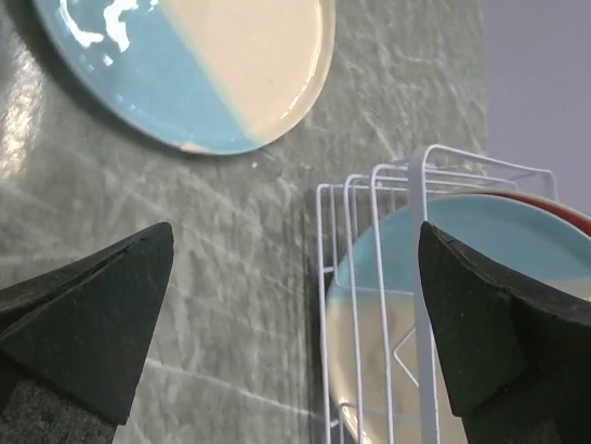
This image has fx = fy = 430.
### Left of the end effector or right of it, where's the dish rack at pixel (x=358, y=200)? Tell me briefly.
Should be right.

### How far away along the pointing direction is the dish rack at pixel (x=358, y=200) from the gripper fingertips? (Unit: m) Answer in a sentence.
The dish rack at pixel (x=358, y=200) is 0.156 meters ahead.

